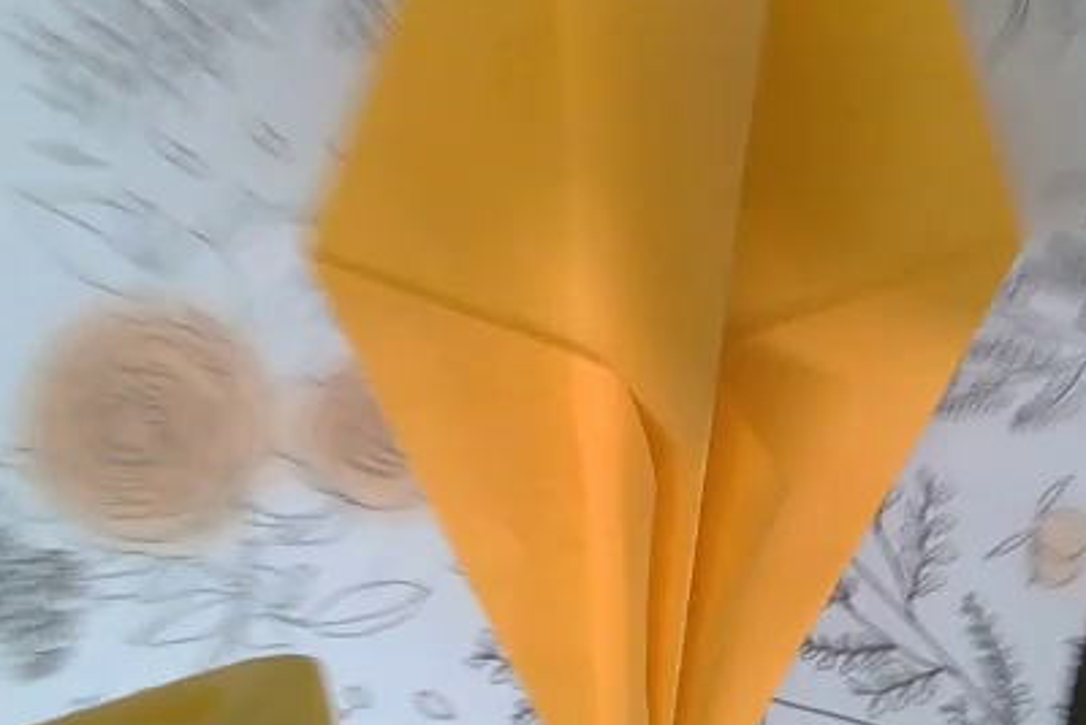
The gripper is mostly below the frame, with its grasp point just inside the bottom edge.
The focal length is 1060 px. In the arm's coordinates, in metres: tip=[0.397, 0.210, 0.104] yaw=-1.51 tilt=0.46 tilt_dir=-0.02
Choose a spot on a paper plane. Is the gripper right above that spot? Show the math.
Paper plane: pixel (677, 324)
Where the gripper would land: (684, 546)
Gap right in the picture ≈ -0.001 m
Gap up in the picture ≈ 0.033 m
Picture right, in the arm's axes = (cos(yaw), sin(yaw)) = (cos(-1.51), sin(-1.51)) = (0.061, -0.998)
Picture up, in the arm's axes = (-sin(yaw), cos(yaw)) = (0.998, 0.061)
Move = gap right * picture right + gap up * picture up = -0.001 * (0.061, -0.998) + 0.033 * (0.998, 0.061) = (0.033, 0.003) m
New position = tip + move = (0.397, 0.210) + (0.033, 0.003) = (0.430, 0.213) m
Length of the move = sqrt(0.033^2 + 0.003^2) = 0.033 m
Lined up (within 0.02 m)? 0.033 >= 0.02, so no
